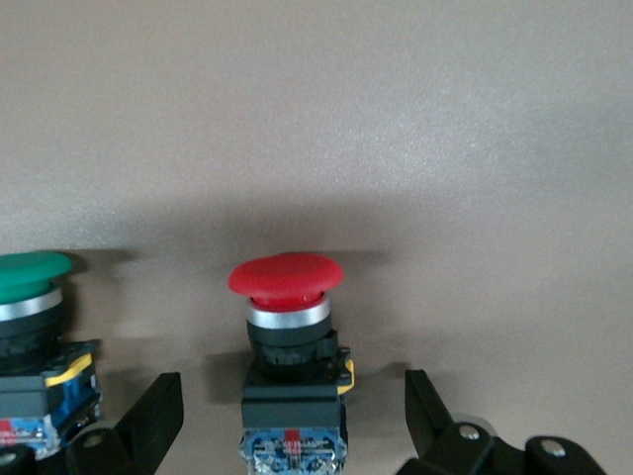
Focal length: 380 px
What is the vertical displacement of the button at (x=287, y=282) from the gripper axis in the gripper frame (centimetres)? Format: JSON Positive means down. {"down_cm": -5.0}
